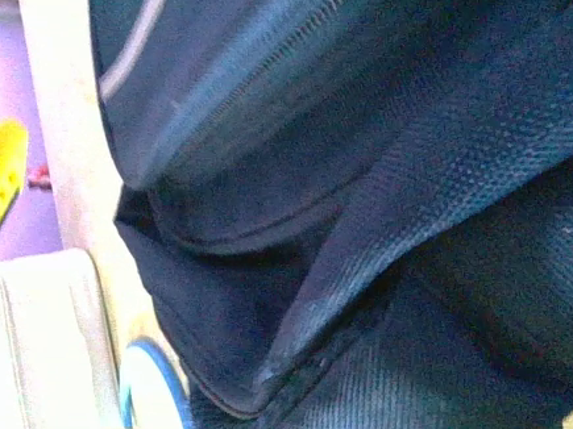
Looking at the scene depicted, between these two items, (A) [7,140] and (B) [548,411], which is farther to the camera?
(A) [7,140]

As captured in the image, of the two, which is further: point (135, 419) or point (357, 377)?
point (135, 419)

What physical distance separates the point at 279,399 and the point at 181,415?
284 mm

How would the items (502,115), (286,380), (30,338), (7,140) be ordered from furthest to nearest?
(30,338)
(7,140)
(286,380)
(502,115)

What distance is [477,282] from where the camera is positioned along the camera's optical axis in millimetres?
85

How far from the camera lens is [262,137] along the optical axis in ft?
0.439

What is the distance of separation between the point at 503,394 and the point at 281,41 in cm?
8.0

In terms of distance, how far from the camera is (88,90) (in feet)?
1.443

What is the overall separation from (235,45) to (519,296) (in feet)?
0.253

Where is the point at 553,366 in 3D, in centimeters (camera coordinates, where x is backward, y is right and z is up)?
(-8.2, 4.4, -2.5)

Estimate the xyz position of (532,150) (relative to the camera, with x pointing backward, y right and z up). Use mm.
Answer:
(-69, 33, 8)

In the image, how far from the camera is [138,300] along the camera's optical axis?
40.0 cm

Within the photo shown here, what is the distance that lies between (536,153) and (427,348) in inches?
1.40

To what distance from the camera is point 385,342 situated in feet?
0.274

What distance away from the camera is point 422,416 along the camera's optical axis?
0.083 m

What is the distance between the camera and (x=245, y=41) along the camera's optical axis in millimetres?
112

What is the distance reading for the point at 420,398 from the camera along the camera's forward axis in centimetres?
8.3

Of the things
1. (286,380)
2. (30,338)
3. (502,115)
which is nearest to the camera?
(502,115)

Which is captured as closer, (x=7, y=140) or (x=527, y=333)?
(x=527, y=333)

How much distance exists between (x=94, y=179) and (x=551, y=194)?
1.439ft

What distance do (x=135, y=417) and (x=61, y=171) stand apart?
0.278 metres

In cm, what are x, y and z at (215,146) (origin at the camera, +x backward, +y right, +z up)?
(-14.1, -1.9, 1.8)

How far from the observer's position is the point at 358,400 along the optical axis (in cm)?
8.4
